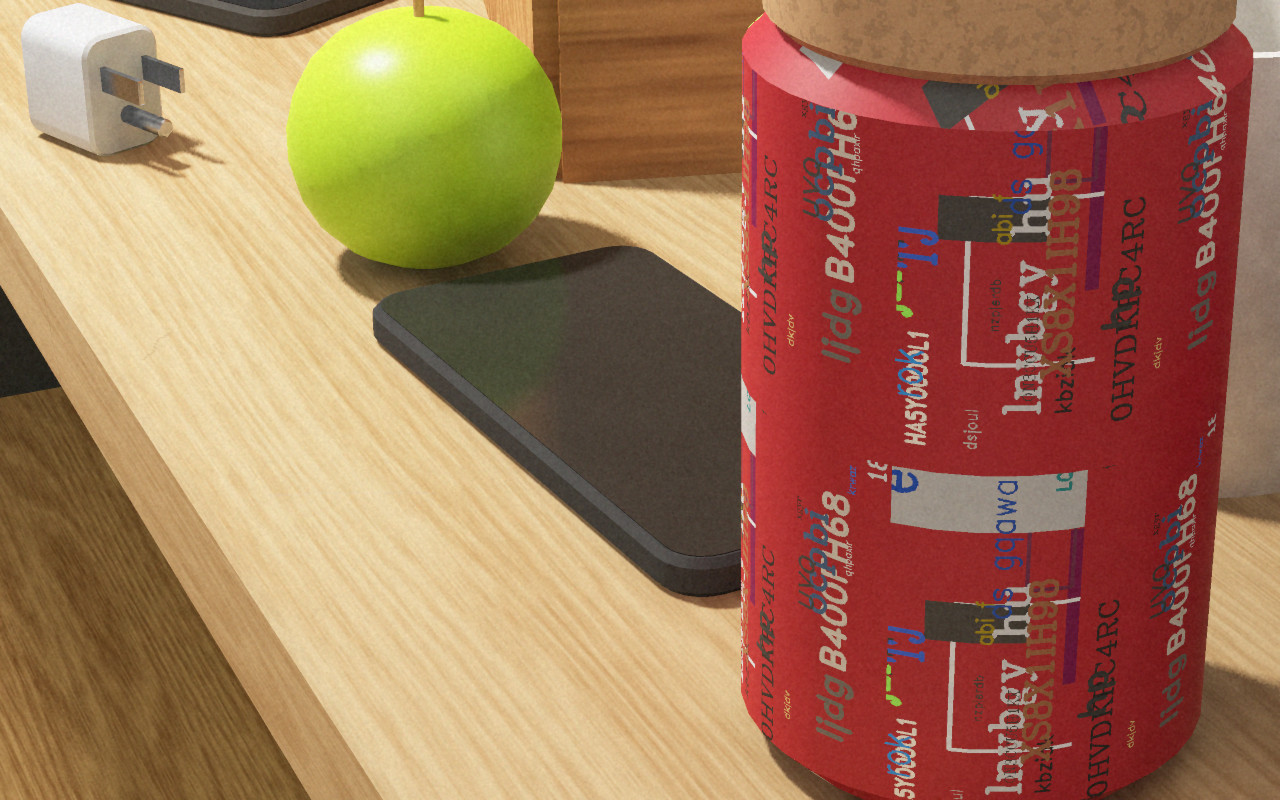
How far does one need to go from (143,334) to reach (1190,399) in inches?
11.01

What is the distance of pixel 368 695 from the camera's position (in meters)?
0.491

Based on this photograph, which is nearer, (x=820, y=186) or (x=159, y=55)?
(x=820, y=186)

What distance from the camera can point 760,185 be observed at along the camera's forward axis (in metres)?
0.429

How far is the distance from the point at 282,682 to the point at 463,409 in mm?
91

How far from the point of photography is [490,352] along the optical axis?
60.1 centimetres

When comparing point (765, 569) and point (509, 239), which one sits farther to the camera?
point (509, 239)

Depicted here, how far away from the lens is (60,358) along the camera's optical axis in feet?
2.196

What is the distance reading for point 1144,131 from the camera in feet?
1.322

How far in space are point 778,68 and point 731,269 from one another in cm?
24.3

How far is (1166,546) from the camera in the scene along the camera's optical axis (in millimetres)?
438

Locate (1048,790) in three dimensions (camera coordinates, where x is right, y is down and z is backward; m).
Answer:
(0.064, 0.061, -0.446)

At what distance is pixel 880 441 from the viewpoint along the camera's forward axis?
0.425 meters

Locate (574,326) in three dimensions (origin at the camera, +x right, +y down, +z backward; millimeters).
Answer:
(-14, -16, -613)

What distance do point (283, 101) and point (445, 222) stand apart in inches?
5.94

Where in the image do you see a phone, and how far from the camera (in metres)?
[599,396], 0.580 metres

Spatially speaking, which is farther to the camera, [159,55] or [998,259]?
[159,55]

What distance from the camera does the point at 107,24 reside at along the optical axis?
730 mm
